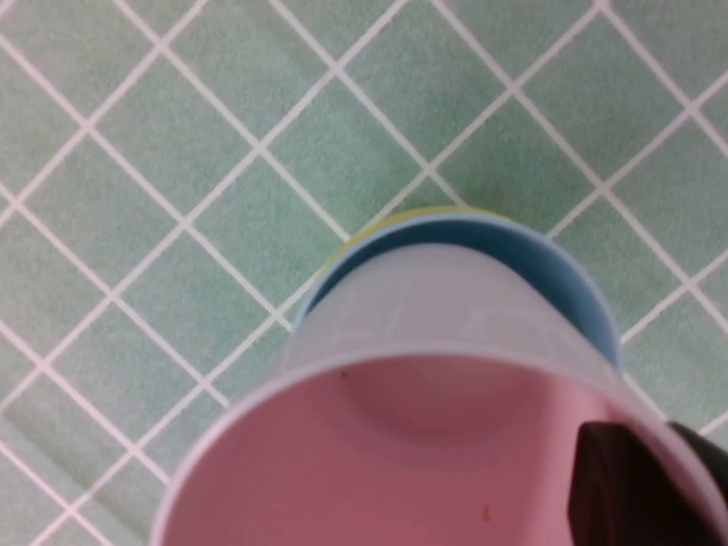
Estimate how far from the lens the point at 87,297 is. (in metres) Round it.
approximately 0.28 m
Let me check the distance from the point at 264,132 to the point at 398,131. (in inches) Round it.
approximately 2 in
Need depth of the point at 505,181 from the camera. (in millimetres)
approximately 268 mm
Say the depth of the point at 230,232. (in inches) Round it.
approximately 11 in
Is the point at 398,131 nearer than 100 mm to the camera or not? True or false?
false
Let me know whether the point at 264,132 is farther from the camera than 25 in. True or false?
false
